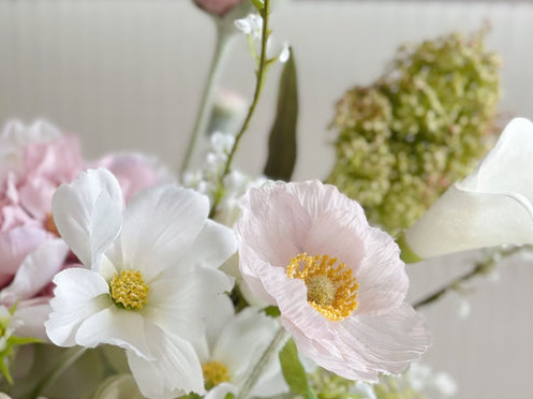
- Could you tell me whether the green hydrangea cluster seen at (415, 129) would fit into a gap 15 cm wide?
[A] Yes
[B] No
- A
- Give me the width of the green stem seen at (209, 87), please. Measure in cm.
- 0.6 cm
